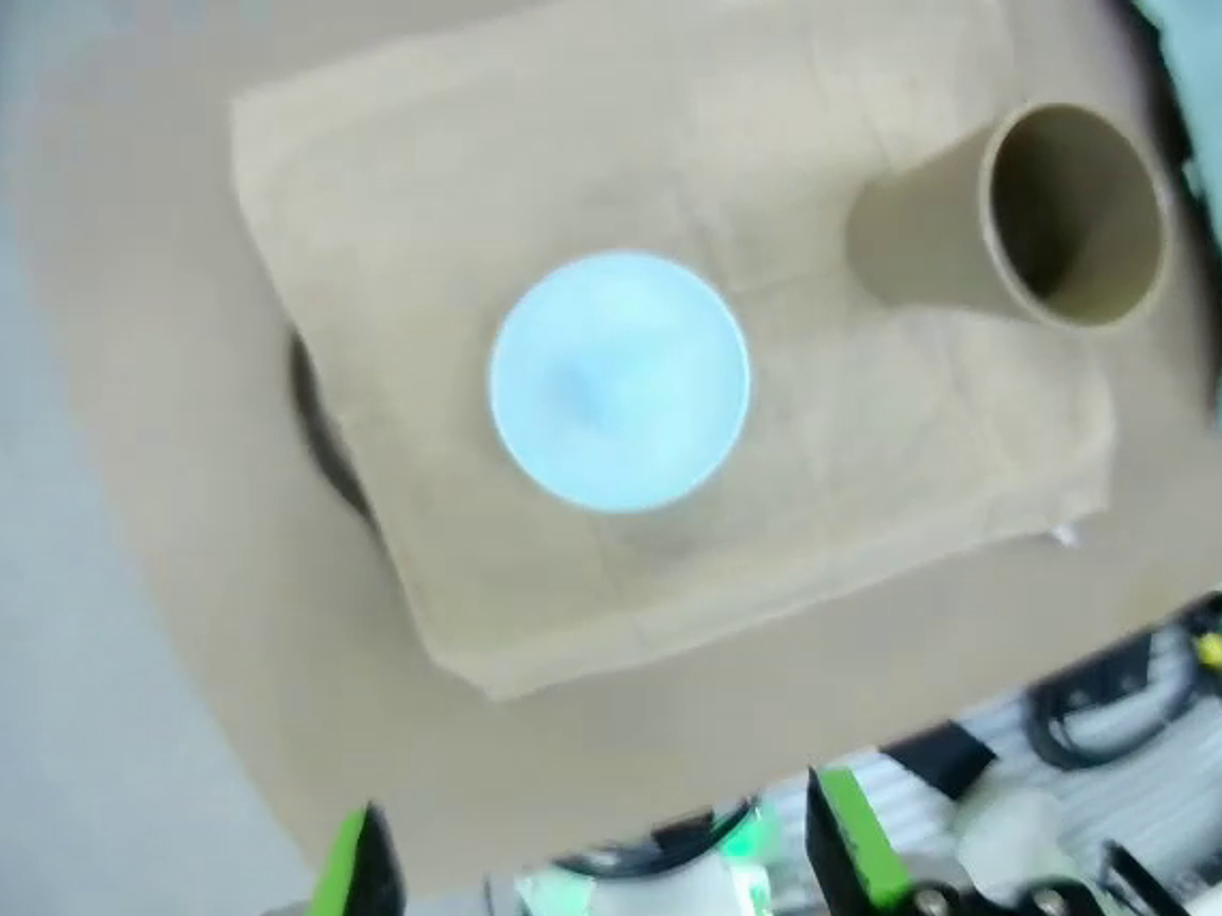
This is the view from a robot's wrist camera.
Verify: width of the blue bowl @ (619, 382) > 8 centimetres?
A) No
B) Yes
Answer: B)
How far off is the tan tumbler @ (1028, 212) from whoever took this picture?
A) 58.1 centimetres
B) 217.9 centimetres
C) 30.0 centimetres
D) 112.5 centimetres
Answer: C)
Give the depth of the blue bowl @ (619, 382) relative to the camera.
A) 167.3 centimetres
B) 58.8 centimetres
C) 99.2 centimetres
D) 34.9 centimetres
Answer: D)
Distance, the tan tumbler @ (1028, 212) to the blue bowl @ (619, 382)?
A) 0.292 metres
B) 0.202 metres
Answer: B)
